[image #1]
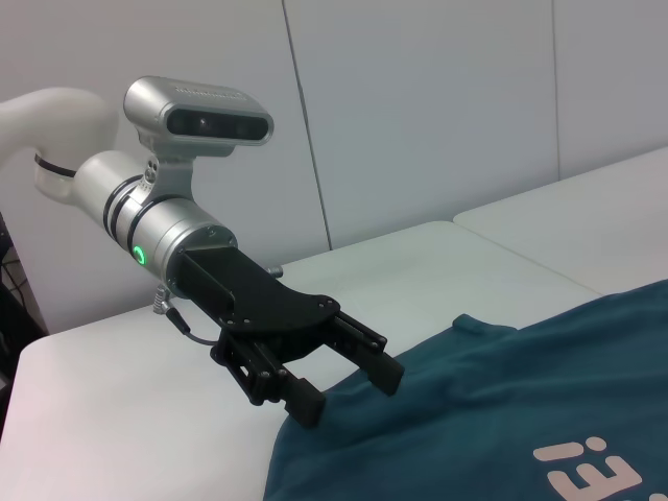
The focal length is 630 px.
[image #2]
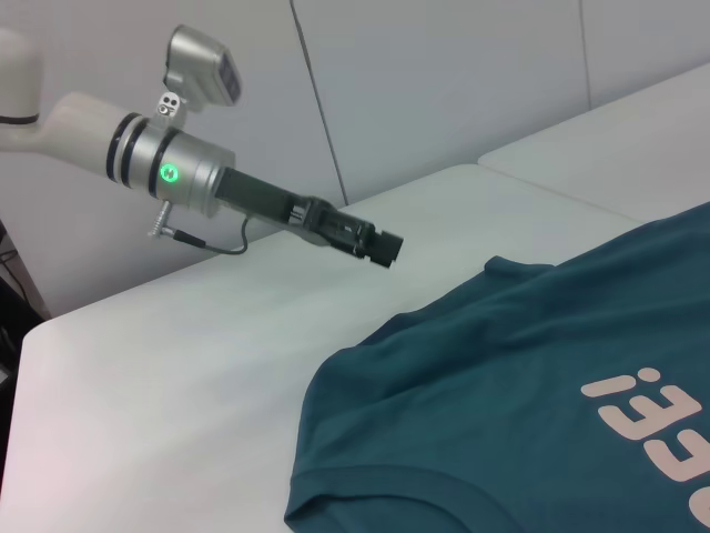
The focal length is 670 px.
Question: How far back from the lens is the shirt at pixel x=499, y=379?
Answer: Roughly 46.7 cm from the viewpoint.

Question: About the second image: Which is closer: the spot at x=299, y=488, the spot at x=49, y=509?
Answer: The spot at x=299, y=488, by the look of it.

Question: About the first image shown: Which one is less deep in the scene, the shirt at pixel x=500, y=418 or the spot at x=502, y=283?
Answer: That's the shirt at pixel x=500, y=418.

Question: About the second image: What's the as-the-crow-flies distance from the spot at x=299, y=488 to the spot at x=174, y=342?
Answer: I'd say 28.6 cm.

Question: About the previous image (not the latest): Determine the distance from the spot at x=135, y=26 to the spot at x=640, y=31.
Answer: Just about 72.6 cm.

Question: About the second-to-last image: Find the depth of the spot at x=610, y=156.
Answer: Roughly 101.9 cm from the viewpoint.

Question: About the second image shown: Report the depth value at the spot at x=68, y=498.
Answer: Somewhere near 47.8 cm.

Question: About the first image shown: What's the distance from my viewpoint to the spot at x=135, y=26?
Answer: Roughly 72.2 cm from the viewpoint.

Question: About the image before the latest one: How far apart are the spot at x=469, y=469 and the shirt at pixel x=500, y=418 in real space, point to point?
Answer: approx 6.0 cm

